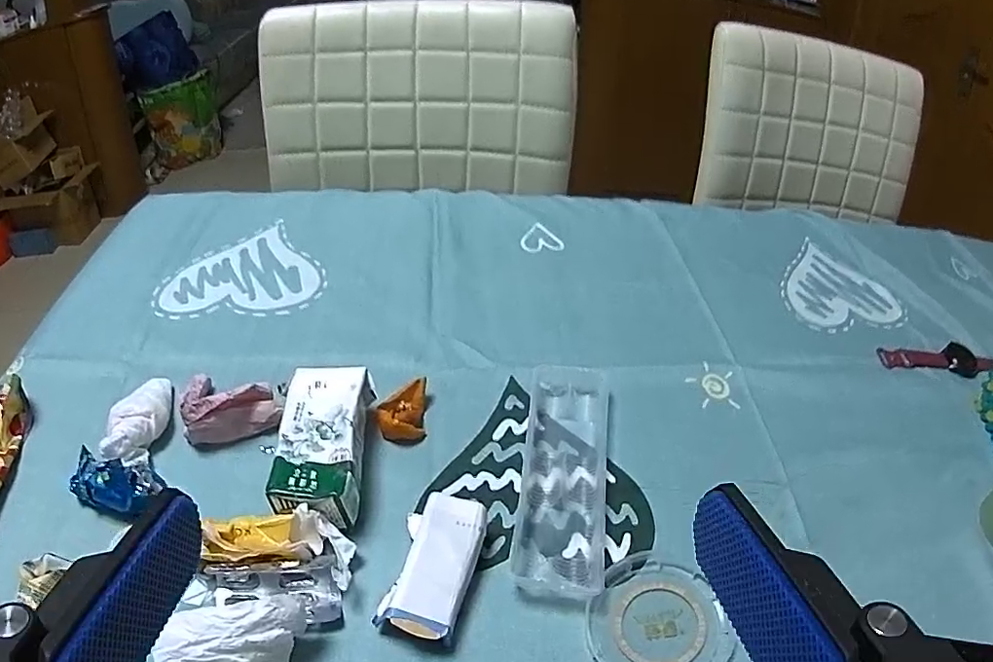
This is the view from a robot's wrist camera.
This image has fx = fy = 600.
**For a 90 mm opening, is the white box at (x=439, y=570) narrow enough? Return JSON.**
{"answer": true}

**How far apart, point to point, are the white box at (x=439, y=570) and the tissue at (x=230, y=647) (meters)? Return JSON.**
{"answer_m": 0.116}

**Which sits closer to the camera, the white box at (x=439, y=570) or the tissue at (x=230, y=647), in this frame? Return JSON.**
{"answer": "tissue"}

